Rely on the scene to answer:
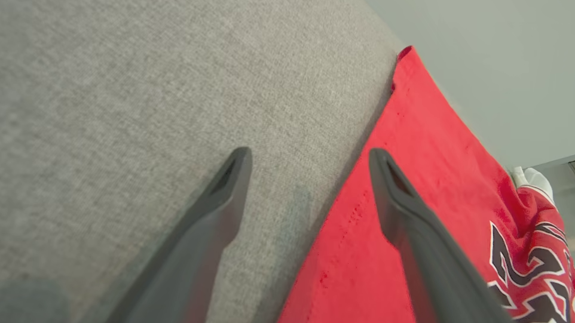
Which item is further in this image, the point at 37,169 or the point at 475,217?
the point at 475,217

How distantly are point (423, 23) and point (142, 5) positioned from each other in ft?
1.71

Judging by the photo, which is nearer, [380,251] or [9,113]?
[9,113]

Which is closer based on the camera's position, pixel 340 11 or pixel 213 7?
pixel 213 7

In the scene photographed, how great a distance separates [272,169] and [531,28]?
57.6cm

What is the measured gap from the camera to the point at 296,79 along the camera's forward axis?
5.83 inches

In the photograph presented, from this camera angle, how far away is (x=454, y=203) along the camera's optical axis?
0.660 feet

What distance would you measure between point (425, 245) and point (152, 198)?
7.9 centimetres

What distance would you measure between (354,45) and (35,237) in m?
0.20

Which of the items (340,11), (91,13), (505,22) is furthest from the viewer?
(505,22)

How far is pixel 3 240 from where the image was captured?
7.2 cm

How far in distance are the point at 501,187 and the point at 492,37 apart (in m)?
0.36

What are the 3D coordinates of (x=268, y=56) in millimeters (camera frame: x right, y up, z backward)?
(-10, 52, -141)

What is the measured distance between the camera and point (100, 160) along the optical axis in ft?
0.29

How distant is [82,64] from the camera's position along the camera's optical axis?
91 mm

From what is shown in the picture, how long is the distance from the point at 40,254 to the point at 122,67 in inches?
2.38

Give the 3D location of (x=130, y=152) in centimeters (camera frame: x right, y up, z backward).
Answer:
(-4.9, 0.3, -9.3)

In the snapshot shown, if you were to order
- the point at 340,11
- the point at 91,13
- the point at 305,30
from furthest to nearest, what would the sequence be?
the point at 340,11 → the point at 305,30 → the point at 91,13

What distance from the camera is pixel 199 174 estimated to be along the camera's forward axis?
103 mm

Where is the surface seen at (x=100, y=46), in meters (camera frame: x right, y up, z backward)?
(-0.062, 0.038, -0.096)

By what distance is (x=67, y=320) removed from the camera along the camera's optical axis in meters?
0.07

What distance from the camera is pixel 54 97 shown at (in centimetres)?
8.4

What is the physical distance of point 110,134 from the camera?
91 millimetres
